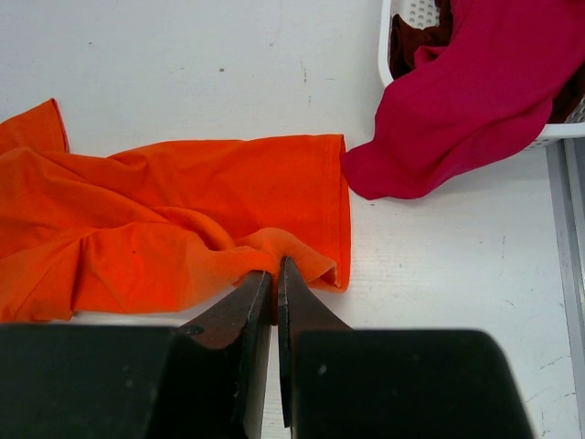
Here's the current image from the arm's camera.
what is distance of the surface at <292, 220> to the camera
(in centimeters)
about 40.8 cm
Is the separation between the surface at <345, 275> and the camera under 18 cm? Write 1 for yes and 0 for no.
0
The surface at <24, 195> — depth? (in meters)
about 0.421 m
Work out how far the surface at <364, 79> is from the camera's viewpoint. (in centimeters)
about 44.6 cm
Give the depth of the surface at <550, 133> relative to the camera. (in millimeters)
about 312 mm
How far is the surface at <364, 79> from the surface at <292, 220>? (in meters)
about 0.202 m
